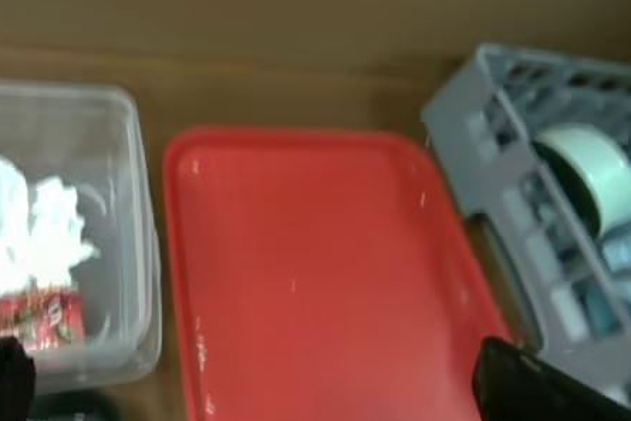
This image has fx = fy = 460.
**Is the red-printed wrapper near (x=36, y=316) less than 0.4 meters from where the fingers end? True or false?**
true

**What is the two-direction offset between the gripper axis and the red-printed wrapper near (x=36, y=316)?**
0.148 meters to the left; 0.137 meters down

